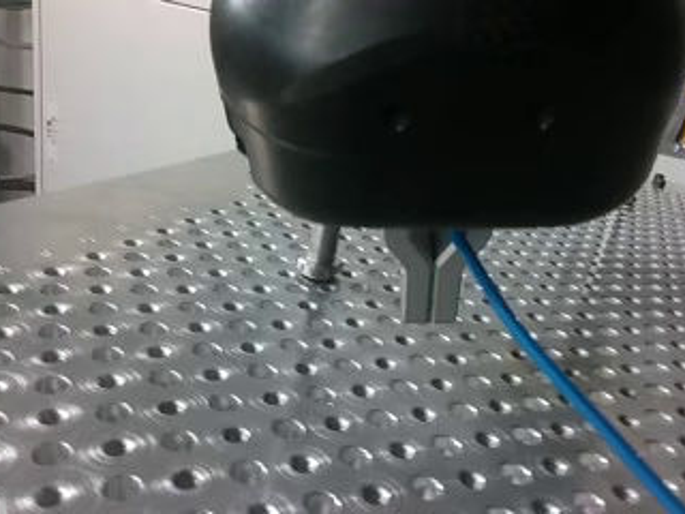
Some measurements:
The perforated table at (133,386) has a depth from the camera of 18.4 centimeters.
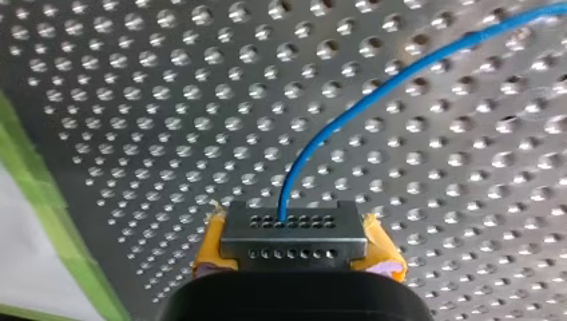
The spot at pixel (530,54) has a depth from the camera of 16.8 centimeters.
